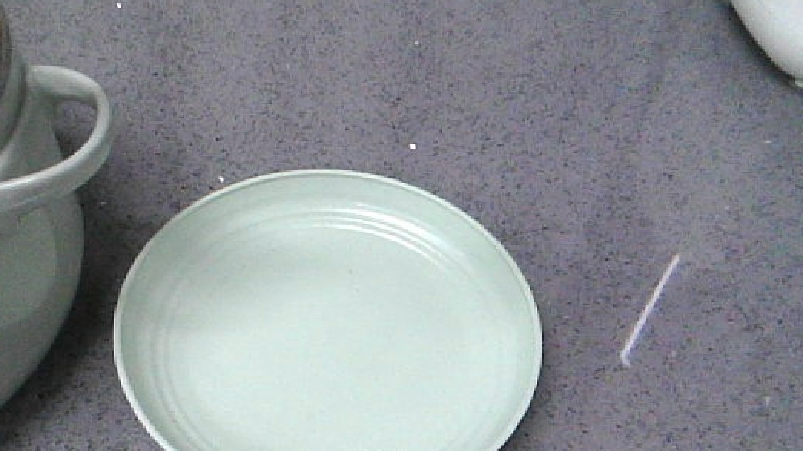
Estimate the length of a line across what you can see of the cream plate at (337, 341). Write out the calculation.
Physical size ≈ 19.4 cm
Edge pixels: (115, 315), (539, 366)
Size in the image = √((539 - 115)² + (366 - 315)²) = 427 px
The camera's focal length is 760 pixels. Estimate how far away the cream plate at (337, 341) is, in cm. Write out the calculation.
Depth = focal length × physical size / size in the image = 760 × 19.4 / 427 = 34.5 cm
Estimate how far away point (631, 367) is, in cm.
38.6
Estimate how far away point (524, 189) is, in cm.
46.0
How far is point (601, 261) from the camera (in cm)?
42.9
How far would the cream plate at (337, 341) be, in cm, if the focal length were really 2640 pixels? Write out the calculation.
Depth = focal length × physical size / size in the image = 2640 × 19.4 / 427 = 119.9 cm
